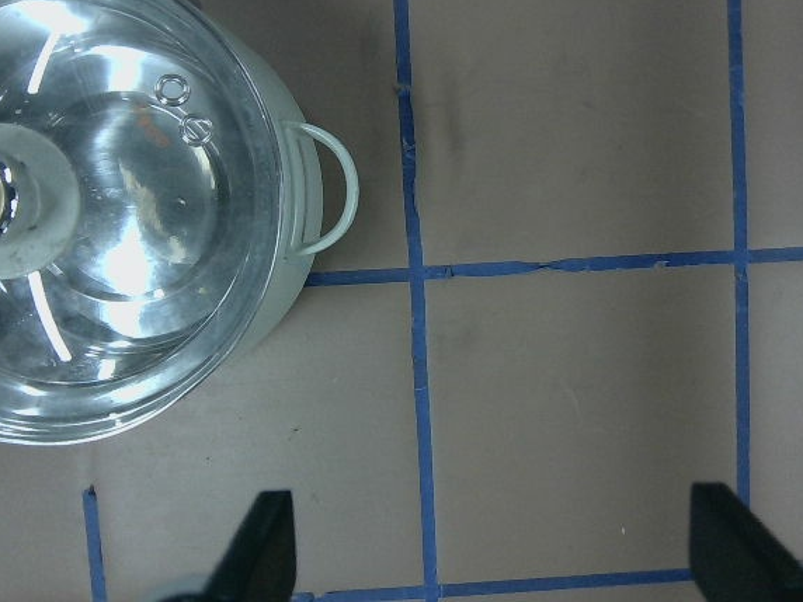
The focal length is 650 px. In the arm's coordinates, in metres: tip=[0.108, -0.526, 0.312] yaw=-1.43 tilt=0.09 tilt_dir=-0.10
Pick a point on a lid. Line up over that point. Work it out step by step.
Lid: pixel (135, 167)
Where the gripper would land: (449, 341)
Error right in the picture ≈ -0.193 m
Error up in the picture ≈ 0.120 m
Picture right, in the arm's axes = (cos(yaw), sin(yaw)) = (cos(-1.43), sin(-1.43)) = (0.140, -0.990)
Picture up, in the arm's axes = (-sin(yaw), cos(yaw)) = (0.990, 0.140)
Move = error right * picture right + error up * picture up = -0.193 * (0.140, -0.990) + 0.120 * (0.990, 0.140) = (0.092, 0.208) m
Target = tip + move = (0.108, -0.526) + (0.092, 0.208) = (0.200, -0.318) m
Length of the move = sqrt(0.092^2 + 0.208^2) = 0.227 m
Lined up before the move (within 0.02 m)? 0.227 >= 0.02, so no
